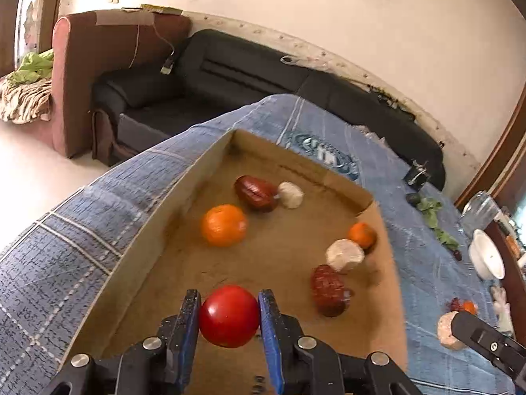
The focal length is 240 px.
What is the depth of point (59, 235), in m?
0.151
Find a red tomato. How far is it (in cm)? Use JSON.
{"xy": [229, 313], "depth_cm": 10.6}
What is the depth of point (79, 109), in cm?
106.9
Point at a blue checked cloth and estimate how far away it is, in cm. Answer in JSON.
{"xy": [60, 258], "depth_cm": 14.0}
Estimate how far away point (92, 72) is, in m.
0.960
